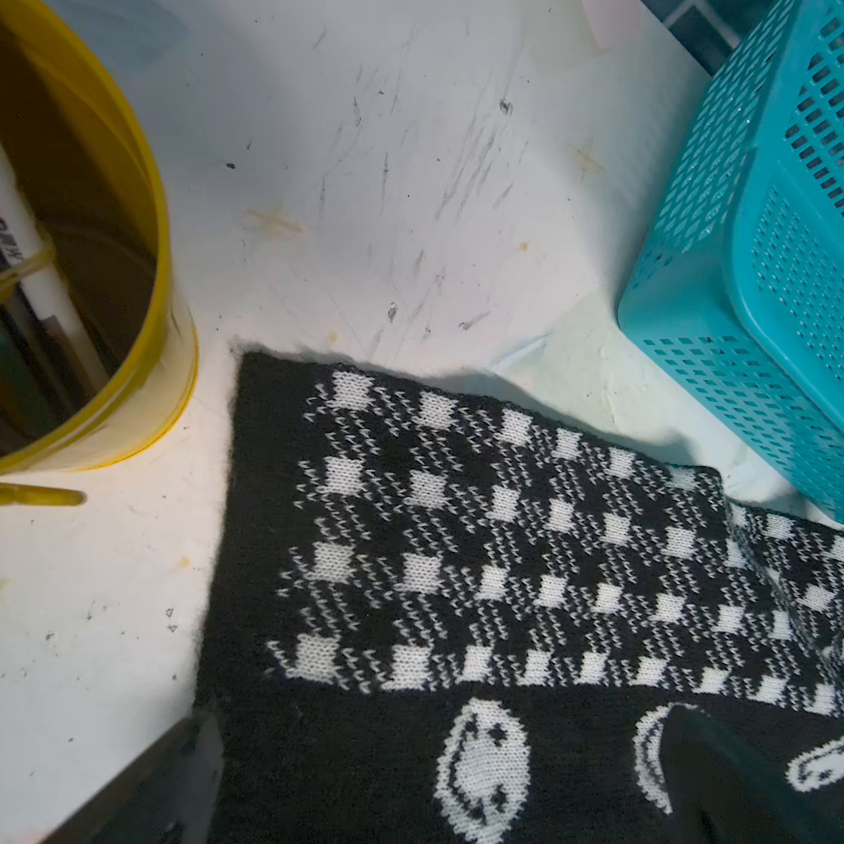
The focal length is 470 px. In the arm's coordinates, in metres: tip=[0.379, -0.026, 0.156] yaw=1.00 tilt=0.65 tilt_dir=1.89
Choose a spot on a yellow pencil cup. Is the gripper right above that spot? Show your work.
Yellow pencil cup: pixel (53, 115)
Spot straight below the gripper: (311, 570)
Error right in the image ~ -0.078 m
Error up in the image ~ 0.131 m
Image right, in the arm's axes = (cos(yaw), sin(yaw)) = (cos(1.00), sin(1.00)) = (0.540, 0.841)
Image up, in the arm's axes = (-sin(yaw), cos(yaw)) = (-0.841, 0.540)
Move = error right * image right + error up * image up = -0.078 * (0.540, 0.841) + 0.131 * (-0.841, 0.540) = (-0.152, 0.005) m
Target = tip + move = (0.379, -0.026) + (-0.152, 0.005) = (0.227, -0.021) m
Distance to move = sqrt((-0.152)**2 + 0.005**2) = 0.152 m
Lined up (within 0.02 m)? 0.152 >= 0.02, so no
